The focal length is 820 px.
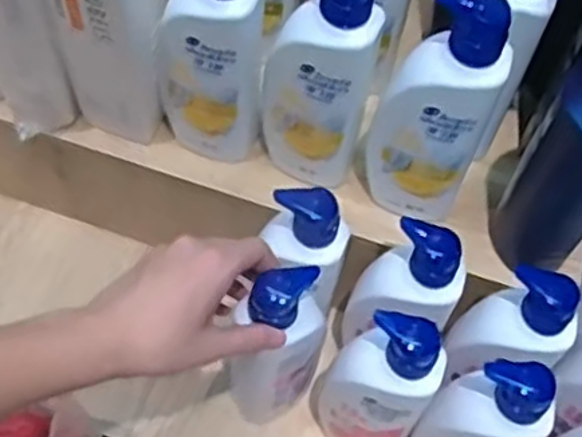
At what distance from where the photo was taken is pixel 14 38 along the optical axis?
2.011ft

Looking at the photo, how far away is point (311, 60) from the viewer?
0.584 m

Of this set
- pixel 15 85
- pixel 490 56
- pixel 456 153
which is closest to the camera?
pixel 490 56

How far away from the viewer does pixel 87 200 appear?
77.2cm

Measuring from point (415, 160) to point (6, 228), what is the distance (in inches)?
17.32

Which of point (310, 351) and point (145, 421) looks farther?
point (145, 421)

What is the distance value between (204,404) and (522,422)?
0.984 feet

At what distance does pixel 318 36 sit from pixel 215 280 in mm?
185

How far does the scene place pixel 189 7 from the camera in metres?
0.578

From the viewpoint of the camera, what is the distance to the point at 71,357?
469mm

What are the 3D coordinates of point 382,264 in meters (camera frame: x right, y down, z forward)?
(0.074, 0.037, 0.662)

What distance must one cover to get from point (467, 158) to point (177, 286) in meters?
0.245

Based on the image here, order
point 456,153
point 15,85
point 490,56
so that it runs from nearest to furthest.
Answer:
point 490,56 → point 456,153 → point 15,85

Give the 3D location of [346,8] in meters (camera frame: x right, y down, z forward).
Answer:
(0.038, -0.142, 0.554)

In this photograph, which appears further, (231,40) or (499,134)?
(499,134)

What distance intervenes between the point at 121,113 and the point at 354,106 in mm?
198

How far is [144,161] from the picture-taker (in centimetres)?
70.4

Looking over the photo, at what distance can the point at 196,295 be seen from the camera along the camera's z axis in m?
0.524

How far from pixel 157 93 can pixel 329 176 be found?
0.528ft

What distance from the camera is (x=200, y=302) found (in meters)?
0.527

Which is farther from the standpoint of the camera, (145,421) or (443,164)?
(145,421)

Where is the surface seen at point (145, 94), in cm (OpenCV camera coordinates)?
(-12.1, -10.3, 67.7)

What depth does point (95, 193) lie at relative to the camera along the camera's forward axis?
760mm
